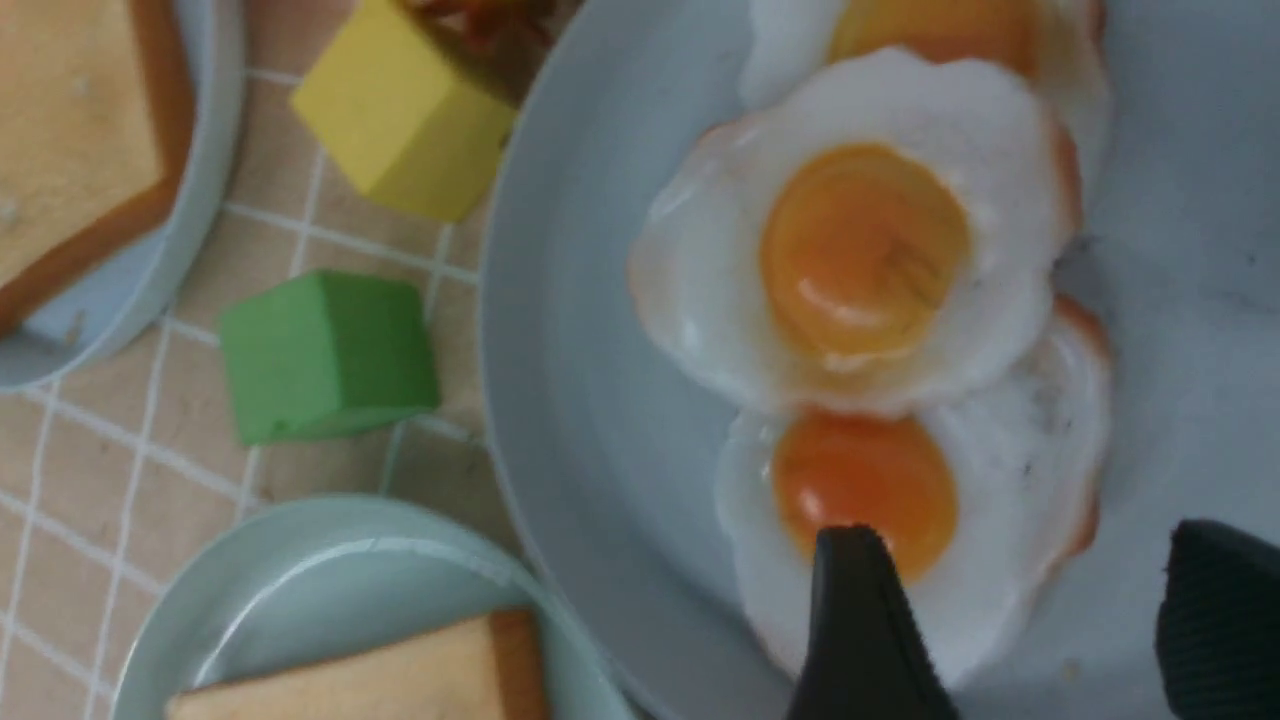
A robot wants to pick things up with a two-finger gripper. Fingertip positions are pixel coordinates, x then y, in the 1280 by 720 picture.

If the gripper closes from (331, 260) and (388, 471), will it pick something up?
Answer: Yes

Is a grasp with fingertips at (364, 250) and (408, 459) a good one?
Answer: Yes

